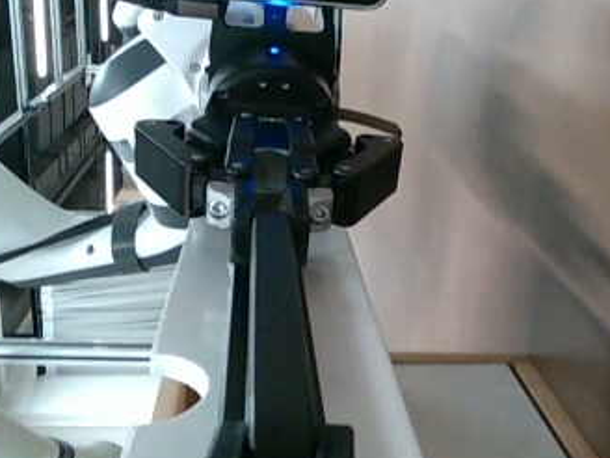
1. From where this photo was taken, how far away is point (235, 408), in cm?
18.1 centimetres
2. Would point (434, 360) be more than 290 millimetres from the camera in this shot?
yes
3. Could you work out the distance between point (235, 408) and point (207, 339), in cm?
4.5 centimetres
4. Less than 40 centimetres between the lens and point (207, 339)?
yes
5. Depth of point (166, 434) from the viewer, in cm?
18.4 centimetres
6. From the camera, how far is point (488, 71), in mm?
491 millimetres
